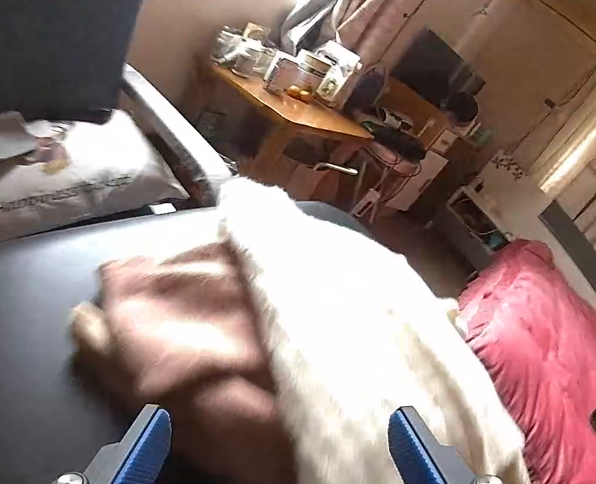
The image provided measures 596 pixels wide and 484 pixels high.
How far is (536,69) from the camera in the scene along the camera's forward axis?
1.95 meters

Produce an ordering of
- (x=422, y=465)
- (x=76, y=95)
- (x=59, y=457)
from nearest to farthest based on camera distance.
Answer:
(x=422, y=465), (x=59, y=457), (x=76, y=95)

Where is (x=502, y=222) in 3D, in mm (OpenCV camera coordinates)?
(1406, -192, 2226)

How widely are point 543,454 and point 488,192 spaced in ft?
6.71

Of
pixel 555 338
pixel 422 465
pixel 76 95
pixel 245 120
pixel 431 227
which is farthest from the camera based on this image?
pixel 431 227

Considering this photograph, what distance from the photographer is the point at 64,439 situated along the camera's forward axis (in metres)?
0.21

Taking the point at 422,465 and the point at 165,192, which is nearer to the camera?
the point at 422,465

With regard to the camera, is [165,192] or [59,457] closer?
[59,457]

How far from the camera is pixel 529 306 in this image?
3.114 ft

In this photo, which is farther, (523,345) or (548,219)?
(548,219)

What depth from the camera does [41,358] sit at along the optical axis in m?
0.25

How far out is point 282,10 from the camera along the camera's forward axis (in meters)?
1.21

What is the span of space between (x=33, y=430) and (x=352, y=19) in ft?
4.93

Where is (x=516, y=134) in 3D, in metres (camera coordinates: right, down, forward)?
(1.563, -0.849, 2.202)

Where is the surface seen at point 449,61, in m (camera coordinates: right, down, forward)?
(0.926, -1.146, 1.898)

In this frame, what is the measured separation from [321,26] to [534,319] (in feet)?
4.24

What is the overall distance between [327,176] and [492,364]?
89.3 centimetres

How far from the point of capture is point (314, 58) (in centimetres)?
113.9

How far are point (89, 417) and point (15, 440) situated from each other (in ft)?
0.24

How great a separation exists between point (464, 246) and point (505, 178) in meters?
0.63

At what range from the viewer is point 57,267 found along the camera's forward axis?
12.54 inches

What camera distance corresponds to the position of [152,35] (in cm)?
97.6

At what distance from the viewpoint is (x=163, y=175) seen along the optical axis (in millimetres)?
696
